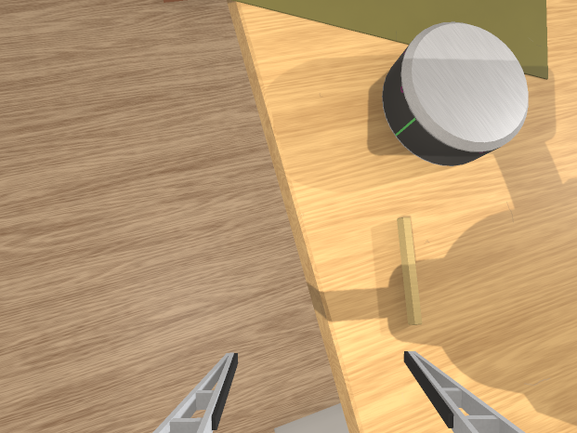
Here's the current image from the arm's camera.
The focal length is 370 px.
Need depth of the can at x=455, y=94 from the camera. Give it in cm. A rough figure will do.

22 cm

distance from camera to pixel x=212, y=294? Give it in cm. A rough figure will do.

86 cm

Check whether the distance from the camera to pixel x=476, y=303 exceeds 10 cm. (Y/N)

Y

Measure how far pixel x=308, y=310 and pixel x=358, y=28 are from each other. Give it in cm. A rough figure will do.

74 cm

